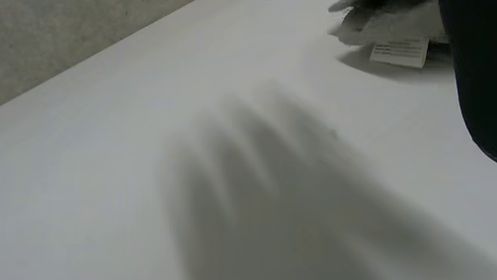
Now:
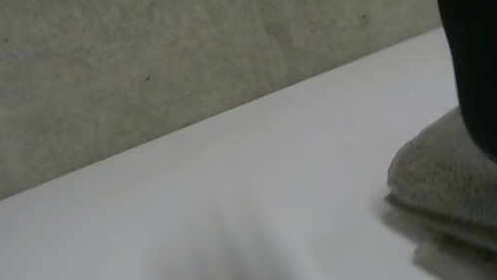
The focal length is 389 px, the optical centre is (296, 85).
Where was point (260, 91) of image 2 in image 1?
out of view
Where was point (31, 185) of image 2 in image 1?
[0, 102]
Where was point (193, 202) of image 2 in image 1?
[163, 76]
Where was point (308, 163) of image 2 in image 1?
[274, 22]
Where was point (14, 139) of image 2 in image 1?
out of view
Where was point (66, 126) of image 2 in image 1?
[20, 37]
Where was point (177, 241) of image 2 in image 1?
[151, 107]
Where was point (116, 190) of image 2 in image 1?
[86, 86]
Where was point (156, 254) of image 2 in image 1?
[133, 121]
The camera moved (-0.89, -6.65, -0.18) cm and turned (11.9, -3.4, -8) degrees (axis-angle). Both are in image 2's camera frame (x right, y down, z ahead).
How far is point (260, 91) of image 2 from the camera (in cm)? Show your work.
Same point in image 1: out of view, so can't triangulate
Depth by eye ~ 71.6 cm
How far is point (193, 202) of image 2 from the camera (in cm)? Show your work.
Same point in image 1: (163, 76)
Lens distortion: small
Corrected for the turn = (163, 76) rotated by (-11.9, 3.4, 8) degrees = (184, 140)
Disparity in y = 140 - 202 = -62 px
Pixels from centre = 140 - 85 = 55 px
Depth = (focal length * move down - pixels from centre * move ahead) / disparity = (389 * (-6.65) - 55 * (-0.18)) / (-62) = (-2586.85 - (-9.9)) / (-62) = -2576.95 / (-62) = 41.6 cm
